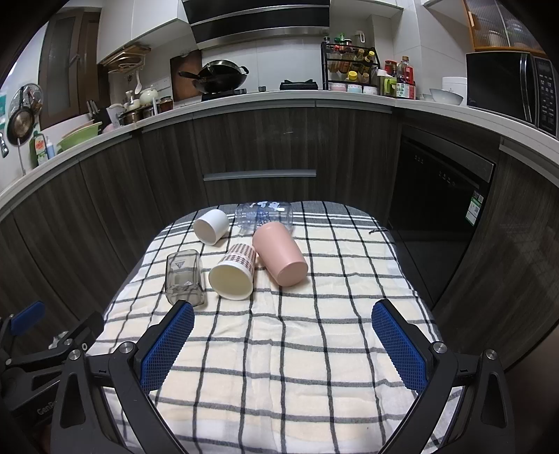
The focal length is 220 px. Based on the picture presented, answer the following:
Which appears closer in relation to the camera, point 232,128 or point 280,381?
point 280,381

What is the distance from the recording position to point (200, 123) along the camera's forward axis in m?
0.90

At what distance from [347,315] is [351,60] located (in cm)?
140.1

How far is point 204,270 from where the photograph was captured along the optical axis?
410 mm

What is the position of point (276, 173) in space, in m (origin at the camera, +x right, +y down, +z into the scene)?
(-0.028, -0.332, 1.033)

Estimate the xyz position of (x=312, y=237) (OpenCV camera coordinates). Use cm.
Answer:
(6.7, -0.5, 48.0)

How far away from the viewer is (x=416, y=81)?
698 millimetres

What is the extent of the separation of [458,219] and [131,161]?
4.849 feet

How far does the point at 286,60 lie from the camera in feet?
3.59

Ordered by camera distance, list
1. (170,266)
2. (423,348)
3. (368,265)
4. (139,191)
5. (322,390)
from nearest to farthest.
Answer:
(423,348) → (322,390) → (170,266) → (368,265) → (139,191)

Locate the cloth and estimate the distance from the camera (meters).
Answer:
[297,349], 0.268 meters

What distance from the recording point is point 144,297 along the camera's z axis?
34.5 cm

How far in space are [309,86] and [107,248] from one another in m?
1.32

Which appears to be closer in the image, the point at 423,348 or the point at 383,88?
the point at 423,348

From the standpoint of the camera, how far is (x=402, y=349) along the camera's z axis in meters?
0.07

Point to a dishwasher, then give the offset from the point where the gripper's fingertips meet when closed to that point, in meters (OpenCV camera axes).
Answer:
(440, 210), offset (0.522, -0.135, 0.436)

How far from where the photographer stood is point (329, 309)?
1.054ft

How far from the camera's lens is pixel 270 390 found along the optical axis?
21.9 cm

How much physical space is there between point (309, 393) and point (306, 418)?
35mm
